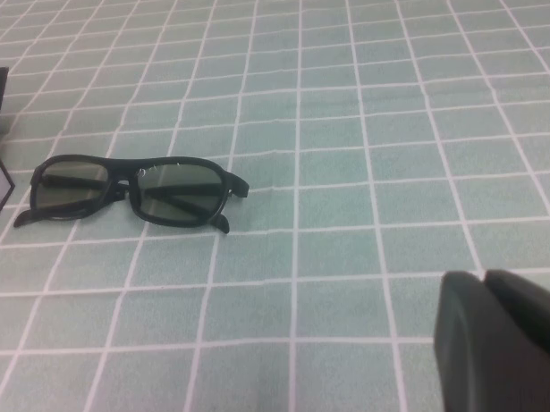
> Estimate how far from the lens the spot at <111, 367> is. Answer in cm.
About 27 centimeters.
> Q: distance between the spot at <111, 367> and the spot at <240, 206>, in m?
About 0.13 meters.
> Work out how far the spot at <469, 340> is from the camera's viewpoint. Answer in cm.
About 9 centimeters.
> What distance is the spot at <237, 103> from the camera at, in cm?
About 46 centimeters.
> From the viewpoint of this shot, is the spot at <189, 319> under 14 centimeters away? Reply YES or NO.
NO.
